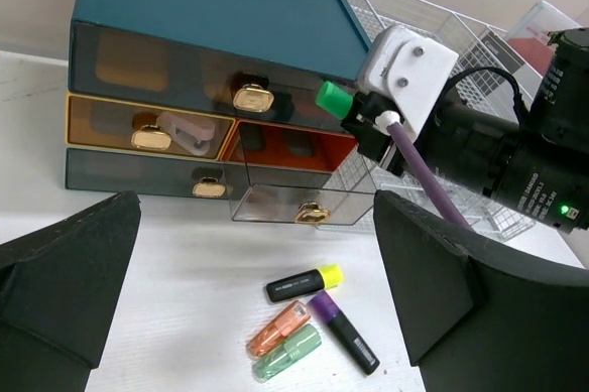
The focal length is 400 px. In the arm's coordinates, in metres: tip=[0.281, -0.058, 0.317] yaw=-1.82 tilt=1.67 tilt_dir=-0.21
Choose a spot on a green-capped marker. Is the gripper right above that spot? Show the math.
Green-capped marker: at (334, 100)
Where the gripper would land: below the picture
Error right in the picture ≈ 0.062 m
Error up in the picture ≈ 0.118 m
Picture right, in the arm's axes = (cos(yaw), sin(yaw)) = (cos(-1.82), sin(-1.82)) = (-0.247, -0.969)
Picture up, in the arm's axes = (-sin(yaw), cos(yaw)) = (0.969, -0.247)
Move = error right · picture right + error up · picture up = 0.062 · (-0.247, -0.969) + 0.118 · (0.969, -0.247) = (0.099, -0.089) m
Target = tip + move = (0.281, -0.058) + (0.099, -0.089) = (0.380, -0.147) m
Length of the move = √(0.099² + (-0.089)²) = 0.133 m
Lined up (within 0.02 m)? 0.133 ≥ 0.02, so no
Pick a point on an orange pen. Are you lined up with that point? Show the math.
Orange pen: at (297, 313)
Where the gripper would land: below the picture
Error right in the picture ≈ 0.159 m
Error up in the picture ≈ 0.098 m
Picture right, in the arm's axes = (cos(yaw), sin(yaw)) = (cos(-1.82), sin(-1.82)) = (-0.247, -0.969)
Picture up, in the arm's axes = (-sin(yaw), cos(yaw)) = (0.969, -0.247)
Move = error right · picture right + error up · picture up = 0.159 · (-0.247, -0.969) + 0.098 · (0.969, -0.247) = (0.056, -0.178) m
Target = tip + move = (0.281, -0.058) + (0.056, -0.178) = (0.337, -0.236) m
Length of the move = √(0.056² + (-0.178)²) = 0.187 m
Lined up (within 0.02 m)? 0.187 ≥ 0.02, so no
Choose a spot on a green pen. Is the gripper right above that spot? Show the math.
Green pen: at (303, 342)
Where the gripper would land: below the picture
Error right in the picture ≈ 0.164 m
Error up in the picture ≈ 0.068 m
Picture right, in the arm's axes = (cos(yaw), sin(yaw)) = (cos(-1.82), sin(-1.82)) = (-0.247, -0.969)
Picture up, in the arm's axes = (-sin(yaw), cos(yaw)) = (0.969, -0.247)
Move = error right · picture right + error up · picture up = 0.164 · (-0.247, -0.969) + 0.068 · (0.969, -0.247) = (0.025, -0.176) m
Target = tip + move = (0.281, -0.058) + (0.025, -0.176) = (0.306, -0.234) m
Length of the move = √(0.025² + (-0.176)²) = 0.178 m
Lined up (within 0.02 m)? 0.178 ≥ 0.02, so no
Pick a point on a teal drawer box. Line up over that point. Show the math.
Teal drawer box: at (187, 23)
Where the gripper would land: below the picture
Error right in the picture ≈ -0.044 m
Error up in the picture ≈ 0.244 m
Picture right, in the arm's axes = (cos(yaw), sin(yaw)) = (cos(-1.82), sin(-1.82)) = (-0.247, -0.969)
Picture up, in the arm's axes = (-sin(yaw), cos(yaw)) = (0.969, -0.247)
Move = error right · picture right + error up · picture up = -0.044 · (-0.247, -0.969) + 0.244 · (0.969, -0.247) = (0.247, -0.018) m
Target = tip + move = (0.281, -0.058) + (0.247, -0.018) = (0.528, -0.076) m
Length of the move = √(0.247² + (-0.018)²) = 0.248 m
Lined up before the move (within 0.02 m)? 0.248 ≥ 0.02, so no
